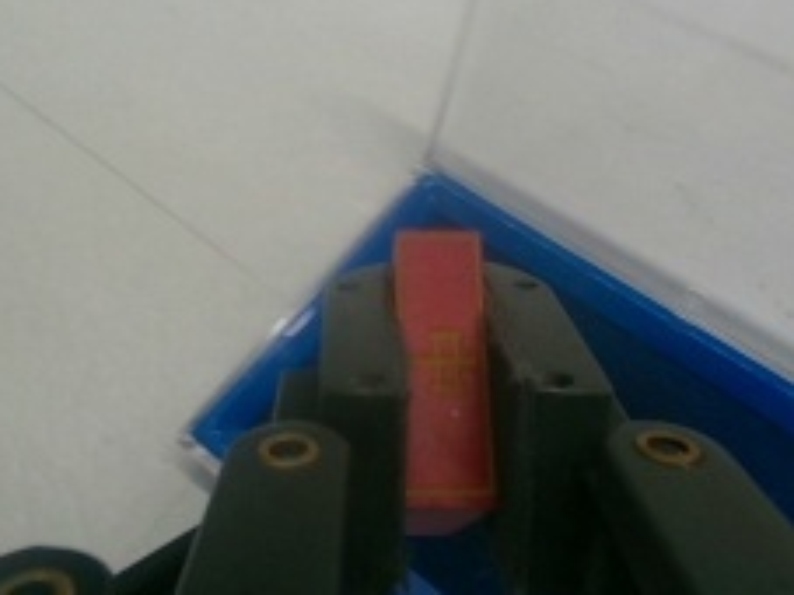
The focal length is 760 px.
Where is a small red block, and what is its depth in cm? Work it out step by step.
Position in the image: (445, 393)
Endpoints: (437, 232), (452, 529)
Size in pixels = √((452 - 437)² + (529 - 232)²) = 297 px
Real size ≈ 3.7 cm
Distance = focal length × real size / size in pixels = 760 × 3.7 / 297 = 9.5 cm
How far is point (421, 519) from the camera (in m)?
0.089
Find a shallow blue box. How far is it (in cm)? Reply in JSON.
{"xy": [743, 393], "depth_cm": 15.2}
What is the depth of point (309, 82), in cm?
22.0
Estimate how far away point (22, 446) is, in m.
0.174
